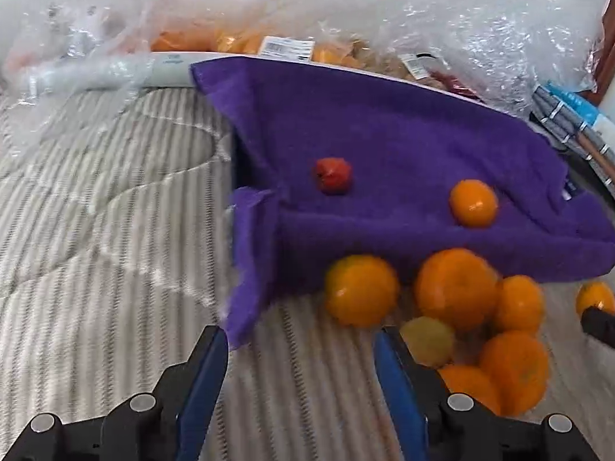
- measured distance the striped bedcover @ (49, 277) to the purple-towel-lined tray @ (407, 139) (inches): 11.3
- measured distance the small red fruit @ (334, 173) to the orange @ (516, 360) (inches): 5.6
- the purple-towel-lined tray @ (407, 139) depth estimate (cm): 29.3
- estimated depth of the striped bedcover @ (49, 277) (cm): 14.5
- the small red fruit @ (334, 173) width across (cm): 2.2
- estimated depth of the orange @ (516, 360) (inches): 5.2
